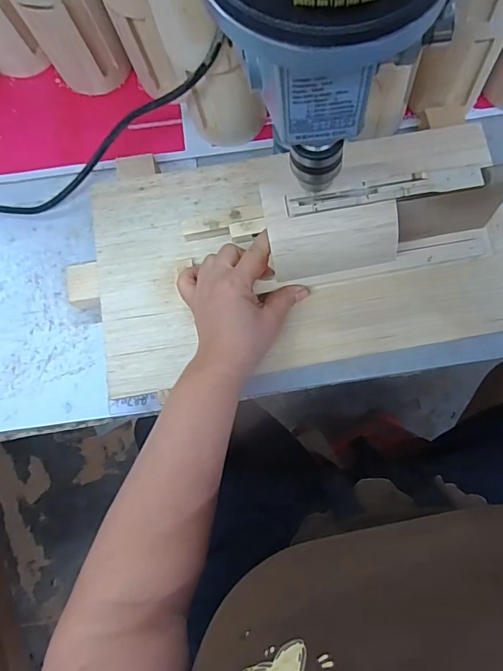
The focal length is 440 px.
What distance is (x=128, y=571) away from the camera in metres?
0.274

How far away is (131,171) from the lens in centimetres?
46.5

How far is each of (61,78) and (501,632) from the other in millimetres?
623

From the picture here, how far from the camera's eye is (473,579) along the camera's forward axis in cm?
19.4

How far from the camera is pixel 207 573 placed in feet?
1.395

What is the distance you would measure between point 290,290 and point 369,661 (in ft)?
0.911

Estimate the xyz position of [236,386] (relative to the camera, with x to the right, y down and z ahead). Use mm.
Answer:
(-10, 41, 349)

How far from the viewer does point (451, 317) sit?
0.382 meters

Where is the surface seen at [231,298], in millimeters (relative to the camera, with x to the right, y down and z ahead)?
(-13, -27, 350)

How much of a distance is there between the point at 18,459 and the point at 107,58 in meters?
0.958

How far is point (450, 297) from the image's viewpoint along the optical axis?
384 mm

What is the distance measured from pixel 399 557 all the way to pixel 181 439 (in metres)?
0.164

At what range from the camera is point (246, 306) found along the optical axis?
0.351 metres

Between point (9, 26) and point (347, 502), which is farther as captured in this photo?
point (9, 26)

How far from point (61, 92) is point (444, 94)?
409 mm

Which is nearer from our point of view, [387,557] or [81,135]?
[387,557]

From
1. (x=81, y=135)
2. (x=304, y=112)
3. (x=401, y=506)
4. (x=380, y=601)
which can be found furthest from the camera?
(x=81, y=135)

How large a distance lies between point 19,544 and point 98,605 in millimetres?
1013

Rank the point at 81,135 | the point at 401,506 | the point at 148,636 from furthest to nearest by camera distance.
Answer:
the point at 81,135 → the point at 401,506 → the point at 148,636

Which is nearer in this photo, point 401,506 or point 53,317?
point 401,506

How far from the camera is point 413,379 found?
1.040 m

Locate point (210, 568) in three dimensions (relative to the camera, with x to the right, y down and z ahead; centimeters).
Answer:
(-3.7, 22.6, 42.7)

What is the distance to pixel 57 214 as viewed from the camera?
49.5cm
